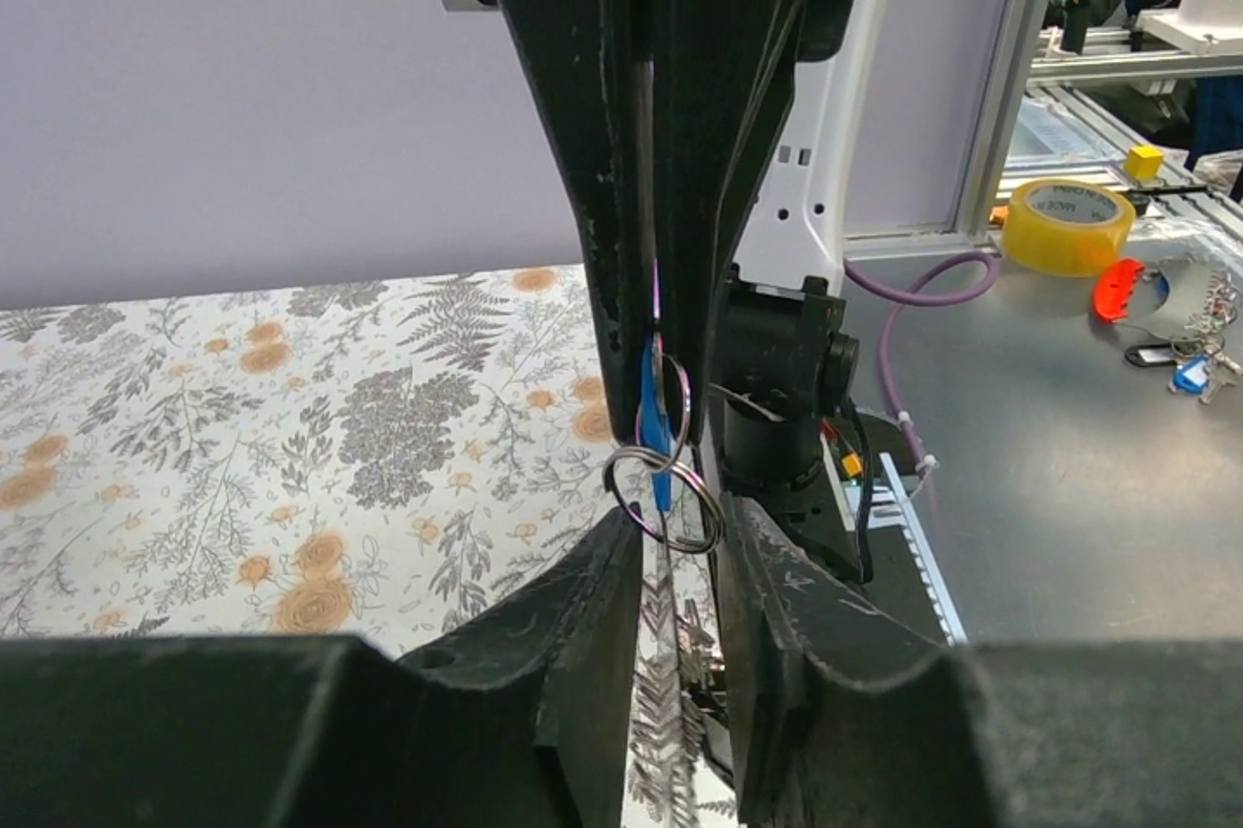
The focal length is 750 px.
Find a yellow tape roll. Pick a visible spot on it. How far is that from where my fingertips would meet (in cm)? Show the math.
Where the fingertips would meet: pixel (677, 514), depth ≈ 14.9 cm
Yellow tape roll: pixel (1070, 220), depth ≈ 67.4 cm
Forward = object depth - fingertip depth = 67.4 - 14.9 = 52.5 cm
Right of the fingertips ≈ 35.0 cm
Down from the fingertips ≈ -20.0 cm
Distance = √(forward² + right² + down²) = √(52.5² + 35.0² + (-20.0)²) = 66.2 cm
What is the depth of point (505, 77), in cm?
62.3
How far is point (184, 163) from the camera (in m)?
0.641
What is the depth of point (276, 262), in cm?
71.0
